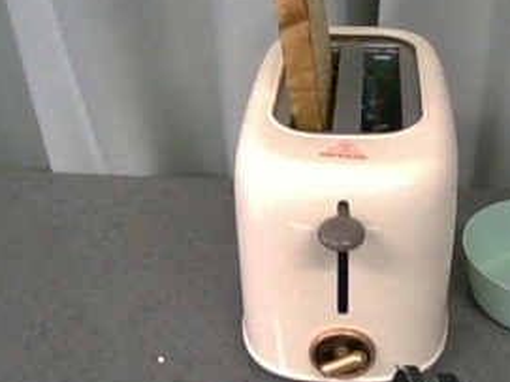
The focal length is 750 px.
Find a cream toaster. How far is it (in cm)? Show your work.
Pixel: (347, 206)
Opposite edges: (236, 205), (454, 205)
Apparent size = 454 - 236 = 218 px
Actual size ≈ 12.1 cm
Depth = focal length · actual size / apparent size = 750 · 12.1 / 218 = 41.6 cm
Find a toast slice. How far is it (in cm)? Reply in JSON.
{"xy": [302, 14], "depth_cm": 43.1}
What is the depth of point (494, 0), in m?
0.591
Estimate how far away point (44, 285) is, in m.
0.575
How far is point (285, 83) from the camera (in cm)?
47.7
